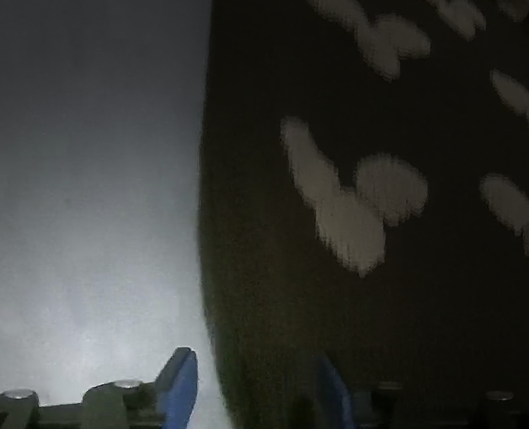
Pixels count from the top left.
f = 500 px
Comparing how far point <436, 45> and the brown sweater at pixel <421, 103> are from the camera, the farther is point <436, 45>.
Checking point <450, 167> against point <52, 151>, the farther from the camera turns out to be point <450, 167>.
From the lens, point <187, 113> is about 23 cm away.
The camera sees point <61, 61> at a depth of 22 cm.
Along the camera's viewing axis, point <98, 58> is 23 cm out.
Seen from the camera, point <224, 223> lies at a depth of 20 cm.
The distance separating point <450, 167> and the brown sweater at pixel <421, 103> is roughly 5 cm.
